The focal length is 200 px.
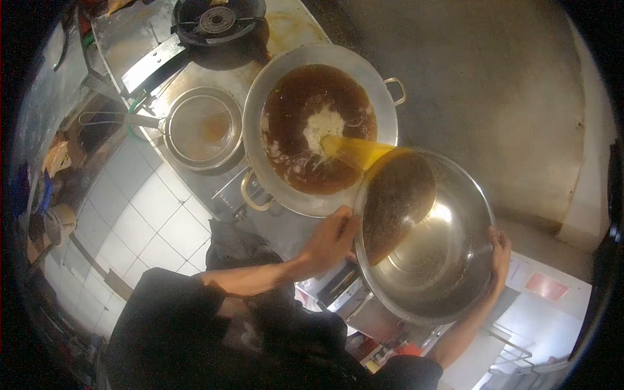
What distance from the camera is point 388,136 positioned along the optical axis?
623 mm

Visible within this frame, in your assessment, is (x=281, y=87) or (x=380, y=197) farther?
(x=281, y=87)

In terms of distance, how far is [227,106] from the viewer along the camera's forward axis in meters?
0.551

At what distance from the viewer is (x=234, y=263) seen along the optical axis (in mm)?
434

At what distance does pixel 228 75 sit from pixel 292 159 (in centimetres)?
39.9

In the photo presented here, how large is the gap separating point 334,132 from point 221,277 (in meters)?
0.462

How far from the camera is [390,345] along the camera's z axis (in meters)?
1.517

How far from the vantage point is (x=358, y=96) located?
567 millimetres

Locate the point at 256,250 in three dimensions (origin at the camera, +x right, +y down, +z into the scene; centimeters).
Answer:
(-16.4, 16.5, 50.8)

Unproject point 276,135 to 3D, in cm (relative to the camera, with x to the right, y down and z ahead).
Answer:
(-10.2, -13.5, 47.9)

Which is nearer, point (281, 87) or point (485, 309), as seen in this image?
point (485, 309)

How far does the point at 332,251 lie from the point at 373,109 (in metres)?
0.508

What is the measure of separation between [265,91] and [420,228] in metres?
0.516

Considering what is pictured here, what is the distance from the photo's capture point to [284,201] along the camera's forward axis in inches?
19.06

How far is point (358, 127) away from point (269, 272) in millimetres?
494

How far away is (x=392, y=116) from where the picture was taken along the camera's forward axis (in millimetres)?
597

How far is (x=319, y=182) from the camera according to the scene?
565 millimetres

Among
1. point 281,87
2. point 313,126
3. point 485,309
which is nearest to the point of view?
point 485,309

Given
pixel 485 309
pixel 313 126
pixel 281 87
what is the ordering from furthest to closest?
pixel 313 126
pixel 281 87
pixel 485 309

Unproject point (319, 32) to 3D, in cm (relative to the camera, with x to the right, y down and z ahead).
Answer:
(1.1, -64.6, 63.2)

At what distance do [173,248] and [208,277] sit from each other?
3.799 ft

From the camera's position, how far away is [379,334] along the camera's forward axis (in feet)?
5.079
